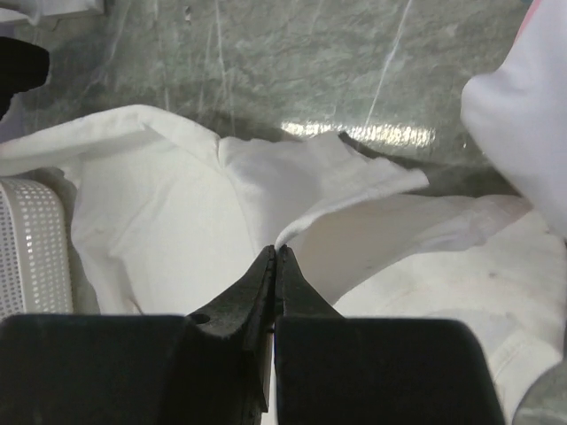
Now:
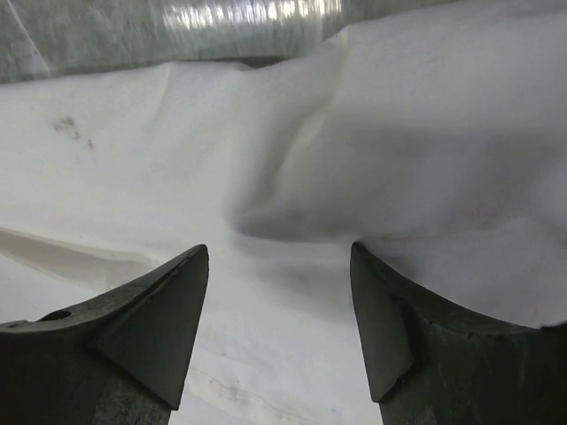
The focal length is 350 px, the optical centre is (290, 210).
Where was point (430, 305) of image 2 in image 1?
on the gripper
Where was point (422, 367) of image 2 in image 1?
on the gripper
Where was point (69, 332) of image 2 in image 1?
on the gripper
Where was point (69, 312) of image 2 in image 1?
on the gripper
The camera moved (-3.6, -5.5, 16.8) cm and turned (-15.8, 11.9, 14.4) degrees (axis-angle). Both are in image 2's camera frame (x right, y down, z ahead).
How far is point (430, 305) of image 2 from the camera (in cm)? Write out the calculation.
Same point in image 1: it moves with the camera, so can't triangulate
Depth ≈ 8.3 cm
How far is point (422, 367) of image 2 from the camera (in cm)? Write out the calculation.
Same point in image 1: it moves with the camera, so can't triangulate
Depth ≈ 6.8 cm
